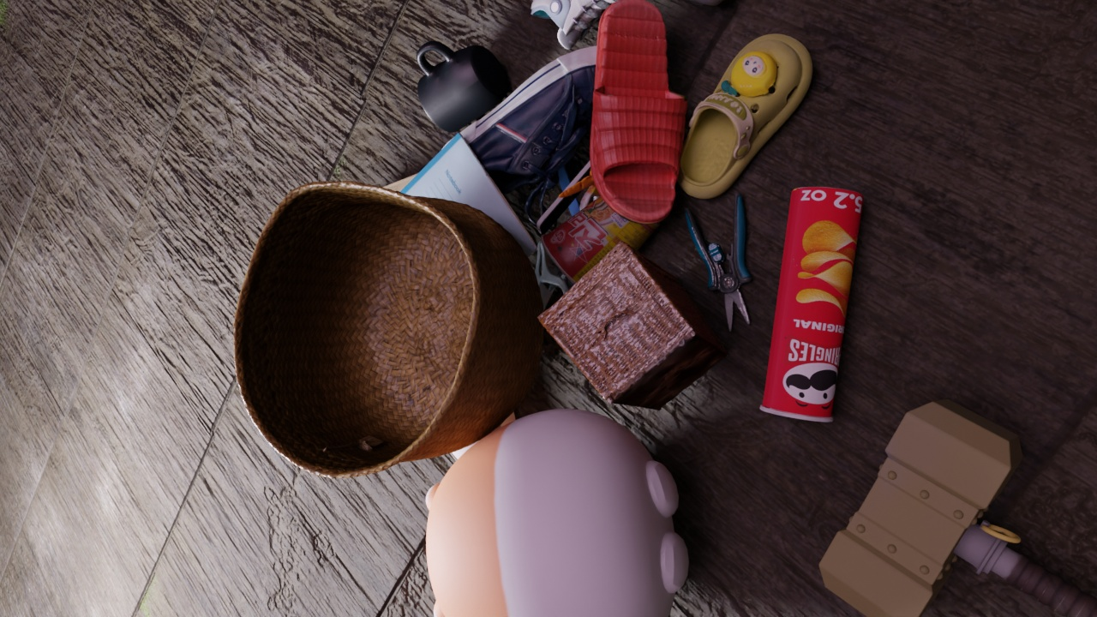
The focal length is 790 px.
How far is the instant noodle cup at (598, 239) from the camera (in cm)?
90.7
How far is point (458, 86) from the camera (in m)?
1.00
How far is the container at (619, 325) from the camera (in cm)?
80.8
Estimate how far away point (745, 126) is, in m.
0.79
